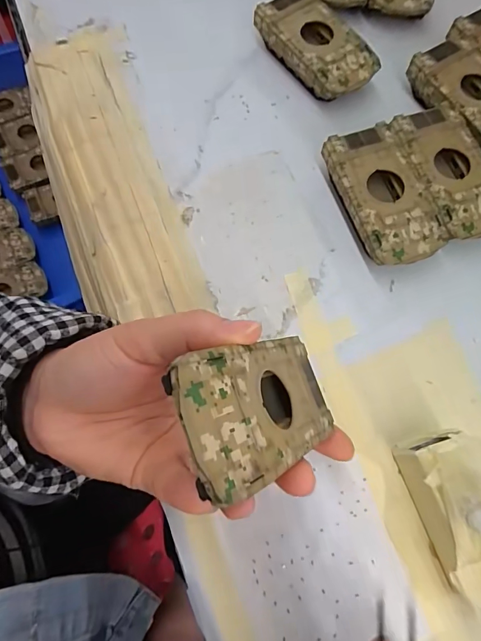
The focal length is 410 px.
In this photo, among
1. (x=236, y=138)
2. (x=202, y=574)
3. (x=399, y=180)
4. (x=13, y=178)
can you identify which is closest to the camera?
(x=202, y=574)

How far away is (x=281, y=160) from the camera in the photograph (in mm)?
298

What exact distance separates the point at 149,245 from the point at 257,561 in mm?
198

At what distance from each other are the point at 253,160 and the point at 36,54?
0.631 feet

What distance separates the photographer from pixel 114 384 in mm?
181

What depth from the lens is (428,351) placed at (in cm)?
25.5

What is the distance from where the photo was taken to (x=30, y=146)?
1.804ft

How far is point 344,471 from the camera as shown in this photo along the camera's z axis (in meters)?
0.23

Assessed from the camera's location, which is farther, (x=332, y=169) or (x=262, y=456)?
(x=332, y=169)

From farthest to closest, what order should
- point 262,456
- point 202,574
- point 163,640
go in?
point 163,640 → point 202,574 → point 262,456

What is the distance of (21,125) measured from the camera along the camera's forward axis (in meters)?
0.56

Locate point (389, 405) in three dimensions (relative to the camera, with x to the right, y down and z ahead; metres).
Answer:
(0.090, 0.051, 0.245)

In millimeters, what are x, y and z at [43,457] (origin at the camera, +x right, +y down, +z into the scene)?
(-104, 72, 215)

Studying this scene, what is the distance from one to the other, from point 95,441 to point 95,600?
182mm

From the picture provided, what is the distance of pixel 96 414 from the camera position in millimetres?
192

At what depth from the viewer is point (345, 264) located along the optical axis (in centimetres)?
27.2

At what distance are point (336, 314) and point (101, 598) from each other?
0.895 ft

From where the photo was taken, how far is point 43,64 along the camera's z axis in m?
0.32

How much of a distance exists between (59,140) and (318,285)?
0.687ft

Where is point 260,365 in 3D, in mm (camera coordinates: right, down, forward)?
(8, 18, 166)

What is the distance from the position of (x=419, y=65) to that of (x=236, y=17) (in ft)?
1.40

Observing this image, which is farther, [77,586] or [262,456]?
[77,586]

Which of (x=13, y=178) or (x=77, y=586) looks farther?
(x=13, y=178)
